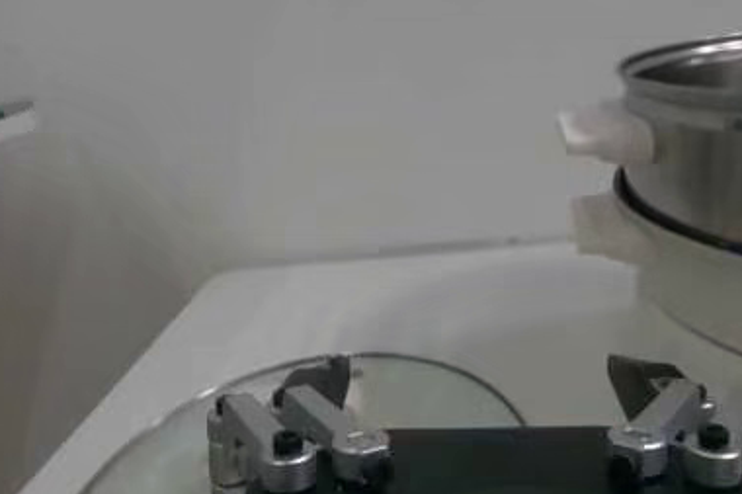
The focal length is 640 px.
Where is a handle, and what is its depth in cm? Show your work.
Pixel: (608, 135)
Edges: (561, 132), (653, 132)
Size in the image = 653 - 561 = 92 px
Real size: about 4.7 cm
Depth = focal length * real size / size in the image = 640 * 4.7 / 92 = 32.7 cm
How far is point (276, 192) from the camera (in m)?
0.71
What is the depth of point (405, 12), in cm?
63.9
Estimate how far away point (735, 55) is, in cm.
44.5
